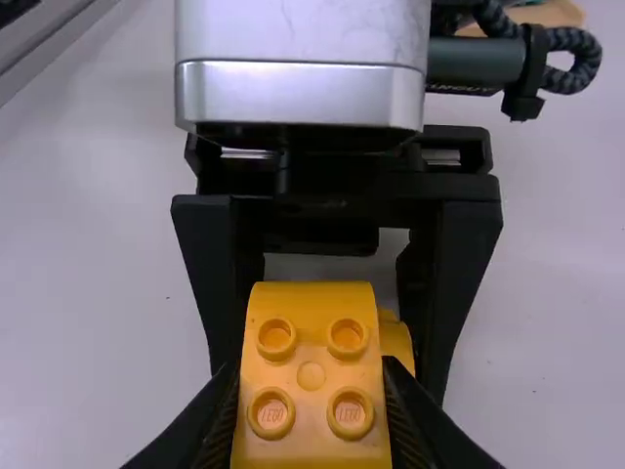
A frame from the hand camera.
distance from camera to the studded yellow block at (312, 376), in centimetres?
8.7 cm
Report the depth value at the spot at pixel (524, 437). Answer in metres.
0.131 m
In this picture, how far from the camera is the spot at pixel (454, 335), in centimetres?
11.5 cm
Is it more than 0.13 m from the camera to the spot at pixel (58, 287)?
yes
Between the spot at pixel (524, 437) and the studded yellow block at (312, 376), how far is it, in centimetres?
9.3 cm
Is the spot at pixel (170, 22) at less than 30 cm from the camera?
no
